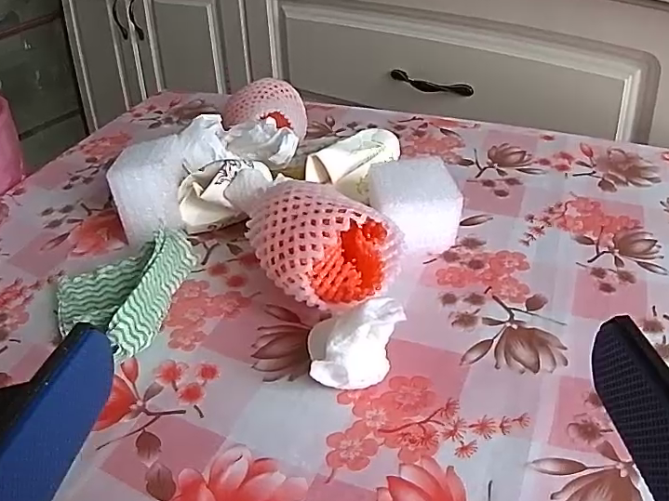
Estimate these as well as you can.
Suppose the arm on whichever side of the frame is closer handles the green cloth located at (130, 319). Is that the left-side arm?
Yes.
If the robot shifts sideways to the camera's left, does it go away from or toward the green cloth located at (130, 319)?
Toward.
